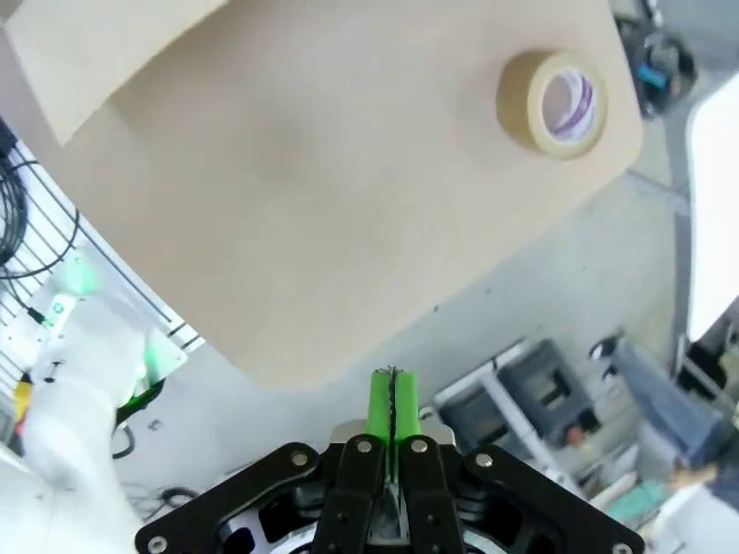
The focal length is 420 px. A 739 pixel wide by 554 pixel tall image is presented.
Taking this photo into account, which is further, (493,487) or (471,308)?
(471,308)

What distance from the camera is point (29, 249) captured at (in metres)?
0.441

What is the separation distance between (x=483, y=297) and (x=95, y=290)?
4.640 feet

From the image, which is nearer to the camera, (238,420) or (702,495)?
(238,420)

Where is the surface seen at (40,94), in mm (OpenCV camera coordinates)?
(-181, -106, 159)

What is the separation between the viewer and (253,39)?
298mm

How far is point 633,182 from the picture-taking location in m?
1.568

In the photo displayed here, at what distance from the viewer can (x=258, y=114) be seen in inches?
13.10

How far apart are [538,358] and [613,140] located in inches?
60.89

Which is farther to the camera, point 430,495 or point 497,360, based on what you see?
point 497,360

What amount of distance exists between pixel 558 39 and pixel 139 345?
2.161 feet

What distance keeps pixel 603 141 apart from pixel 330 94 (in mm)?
340

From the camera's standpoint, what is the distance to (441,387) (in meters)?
1.820

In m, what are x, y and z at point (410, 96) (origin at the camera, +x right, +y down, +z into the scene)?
(0.037, -0.178, 0.362)

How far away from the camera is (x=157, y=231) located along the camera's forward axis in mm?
355

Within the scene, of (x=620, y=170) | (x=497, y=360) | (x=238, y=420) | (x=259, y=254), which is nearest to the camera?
(x=259, y=254)

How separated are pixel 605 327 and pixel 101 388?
223.9cm

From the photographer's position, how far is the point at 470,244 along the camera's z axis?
1.515ft

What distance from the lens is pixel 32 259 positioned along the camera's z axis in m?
0.448

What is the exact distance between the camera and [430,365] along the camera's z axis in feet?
5.667

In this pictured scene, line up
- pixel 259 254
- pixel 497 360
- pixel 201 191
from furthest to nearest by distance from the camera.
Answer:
1. pixel 497 360
2. pixel 259 254
3. pixel 201 191

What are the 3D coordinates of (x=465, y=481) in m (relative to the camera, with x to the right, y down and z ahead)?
(0.024, 0.049, 0.096)

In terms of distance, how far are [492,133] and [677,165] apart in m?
1.858
